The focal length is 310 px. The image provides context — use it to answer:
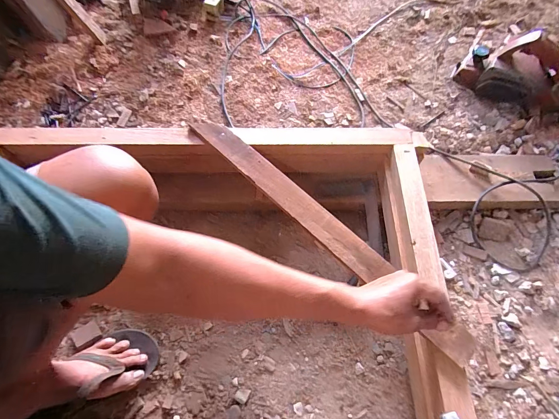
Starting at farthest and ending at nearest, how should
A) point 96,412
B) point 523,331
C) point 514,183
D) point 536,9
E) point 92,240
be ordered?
1. point 536,9
2. point 514,183
3. point 523,331
4. point 96,412
5. point 92,240

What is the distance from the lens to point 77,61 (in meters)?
0.92

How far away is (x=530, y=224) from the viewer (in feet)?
2.35

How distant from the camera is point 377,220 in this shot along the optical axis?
28.18 inches

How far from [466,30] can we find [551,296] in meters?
0.82

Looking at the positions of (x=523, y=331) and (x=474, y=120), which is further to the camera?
(x=474, y=120)

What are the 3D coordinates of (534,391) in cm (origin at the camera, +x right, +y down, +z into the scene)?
(46.8, 33.5, 57.0)

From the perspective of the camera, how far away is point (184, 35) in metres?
0.96

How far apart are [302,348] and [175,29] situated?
97.8 cm

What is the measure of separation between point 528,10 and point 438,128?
610 mm

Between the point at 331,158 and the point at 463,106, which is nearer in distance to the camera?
the point at 331,158

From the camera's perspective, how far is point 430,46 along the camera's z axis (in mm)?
966

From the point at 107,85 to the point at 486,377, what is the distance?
1159mm

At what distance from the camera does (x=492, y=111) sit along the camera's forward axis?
0.84 meters

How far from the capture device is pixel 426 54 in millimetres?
955

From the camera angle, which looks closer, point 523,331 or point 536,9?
point 523,331

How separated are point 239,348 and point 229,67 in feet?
2.57

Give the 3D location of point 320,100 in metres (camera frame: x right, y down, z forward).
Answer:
(0.120, -0.318, 0.902)

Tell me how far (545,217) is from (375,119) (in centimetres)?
46.4

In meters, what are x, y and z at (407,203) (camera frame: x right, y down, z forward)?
(0.241, -0.012, 0.585)

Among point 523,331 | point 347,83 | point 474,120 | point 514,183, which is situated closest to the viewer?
point 523,331

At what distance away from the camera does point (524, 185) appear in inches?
27.44

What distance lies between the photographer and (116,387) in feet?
1.80
